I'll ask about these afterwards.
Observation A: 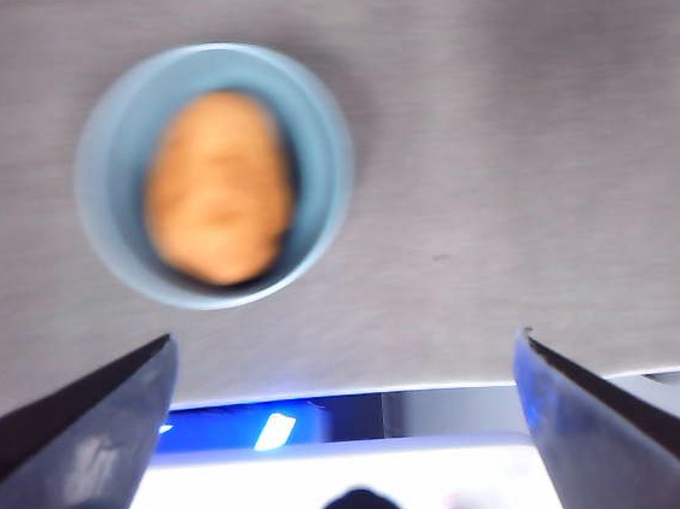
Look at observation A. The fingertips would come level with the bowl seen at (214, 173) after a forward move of 12.4 cm.
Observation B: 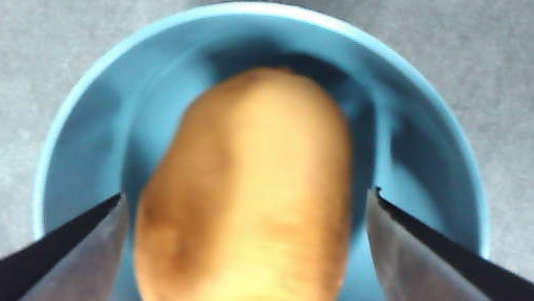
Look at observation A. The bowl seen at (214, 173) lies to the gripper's left.
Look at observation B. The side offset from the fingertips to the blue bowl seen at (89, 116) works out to 4.8 cm left.
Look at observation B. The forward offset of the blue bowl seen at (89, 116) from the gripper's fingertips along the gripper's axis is 1.2 cm.
